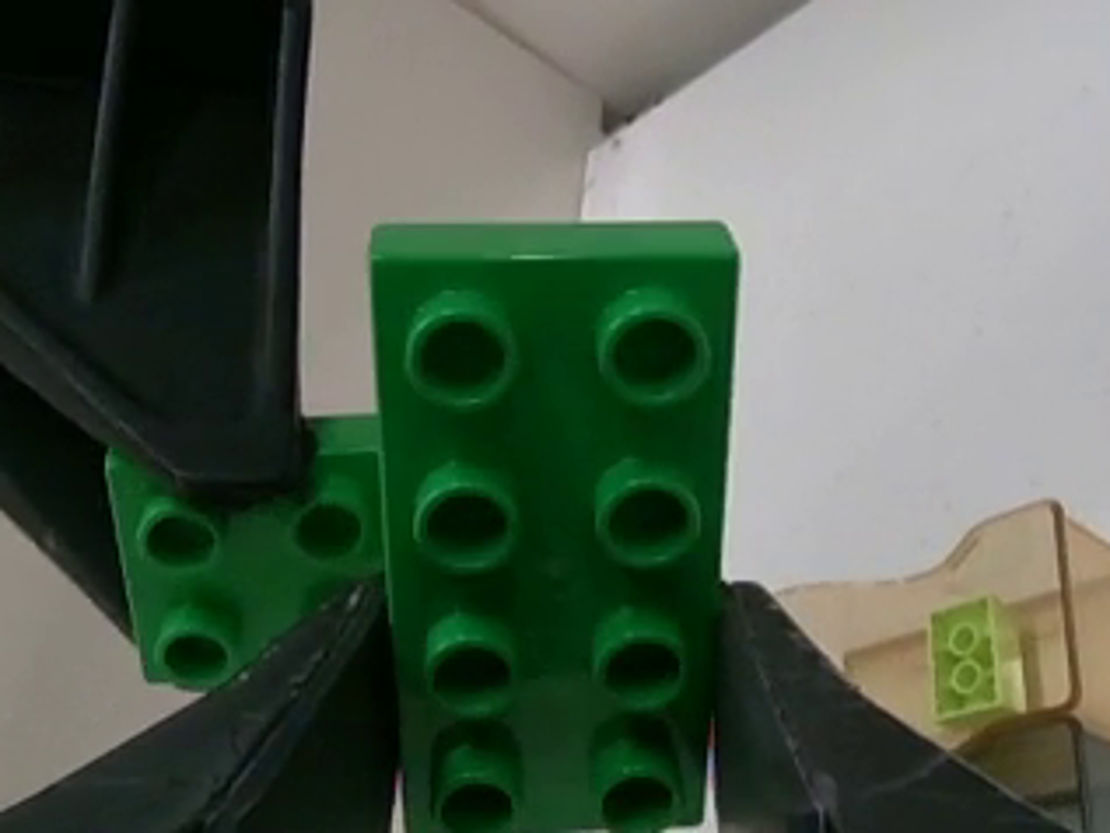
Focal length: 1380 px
The width across the dark green lego at (551,355) works out to 3.0 centimeters.
